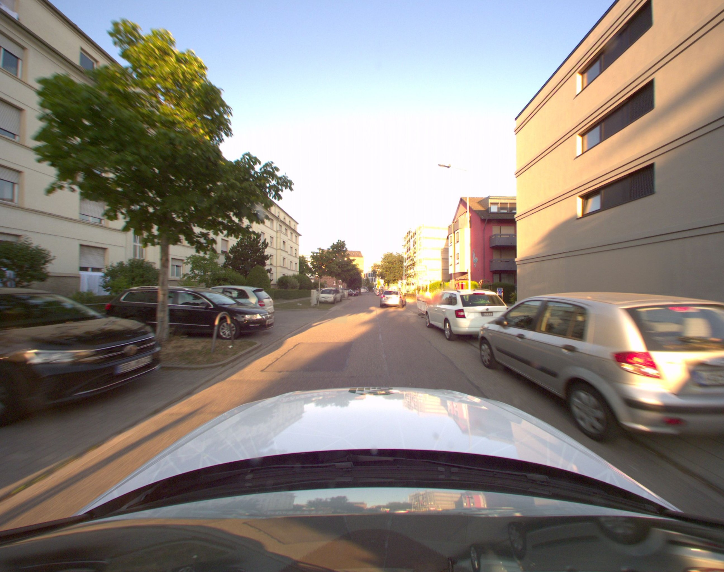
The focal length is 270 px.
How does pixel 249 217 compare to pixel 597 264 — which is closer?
pixel 249 217

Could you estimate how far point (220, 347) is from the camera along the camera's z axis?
244 inches

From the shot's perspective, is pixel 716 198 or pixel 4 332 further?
pixel 716 198

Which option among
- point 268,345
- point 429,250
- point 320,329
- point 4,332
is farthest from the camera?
point 429,250

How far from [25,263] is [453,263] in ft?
122

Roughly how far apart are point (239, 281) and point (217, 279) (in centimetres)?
183

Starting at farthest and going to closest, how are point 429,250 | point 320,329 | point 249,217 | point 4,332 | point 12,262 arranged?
point 429,250
point 12,262
point 320,329
point 249,217
point 4,332

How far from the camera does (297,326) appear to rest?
10.4 meters

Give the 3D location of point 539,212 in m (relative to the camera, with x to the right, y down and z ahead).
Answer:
(10.00, -4.09, 15.68)

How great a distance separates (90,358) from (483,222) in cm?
3406

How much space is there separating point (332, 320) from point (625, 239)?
12123 mm

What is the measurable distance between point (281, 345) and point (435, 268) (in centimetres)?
4753

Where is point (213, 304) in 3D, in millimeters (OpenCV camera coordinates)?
(-4525, 570, 7985)

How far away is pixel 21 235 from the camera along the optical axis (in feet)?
42.6

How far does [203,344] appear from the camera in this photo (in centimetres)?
650

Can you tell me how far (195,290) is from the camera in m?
8.10

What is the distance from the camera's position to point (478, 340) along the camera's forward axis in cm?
562

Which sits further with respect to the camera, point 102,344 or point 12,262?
point 12,262

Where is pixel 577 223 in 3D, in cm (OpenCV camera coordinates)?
(994, -284, 1278)

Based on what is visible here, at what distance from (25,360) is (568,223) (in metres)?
17.6

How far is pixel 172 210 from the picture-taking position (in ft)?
18.4

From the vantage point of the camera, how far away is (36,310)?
14.7 feet

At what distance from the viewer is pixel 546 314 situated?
12.3ft
